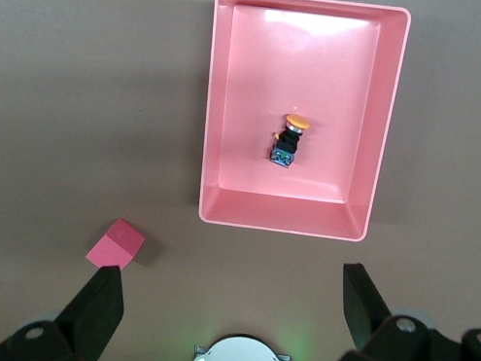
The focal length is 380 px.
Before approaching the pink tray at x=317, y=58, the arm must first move 0.104 metres right and 0.124 metres up.
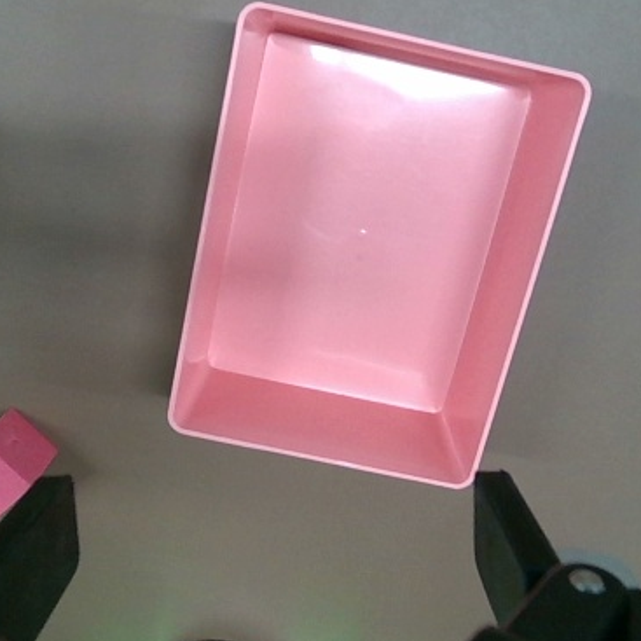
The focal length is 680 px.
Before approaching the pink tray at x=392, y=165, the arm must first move 0.074 metres right and 0.073 metres up.
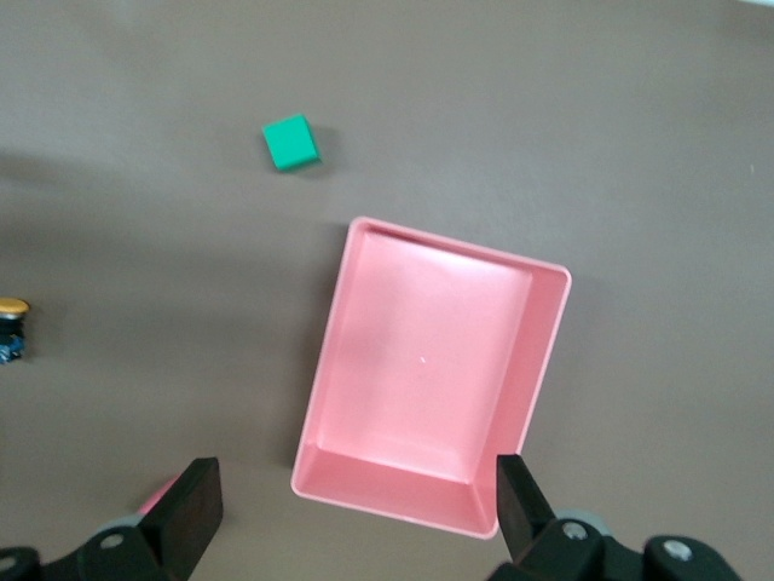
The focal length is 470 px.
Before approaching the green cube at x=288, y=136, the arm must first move 0.099 metres left and 0.192 metres up.
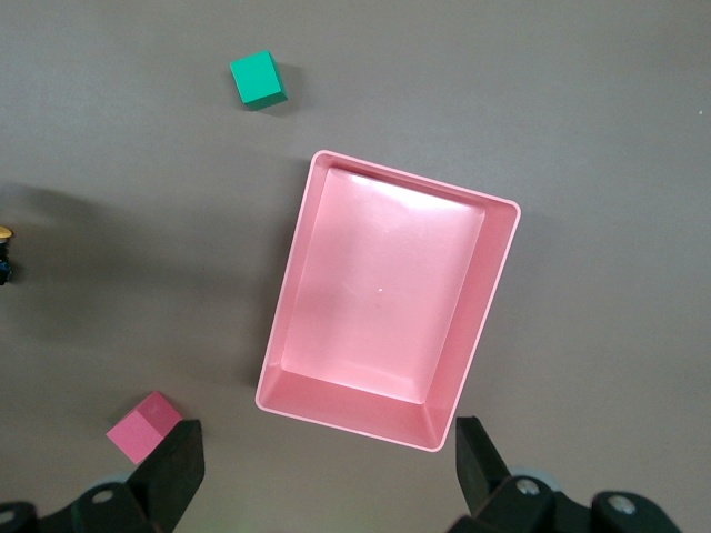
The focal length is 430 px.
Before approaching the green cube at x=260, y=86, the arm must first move 0.100 metres left and 0.233 metres up.
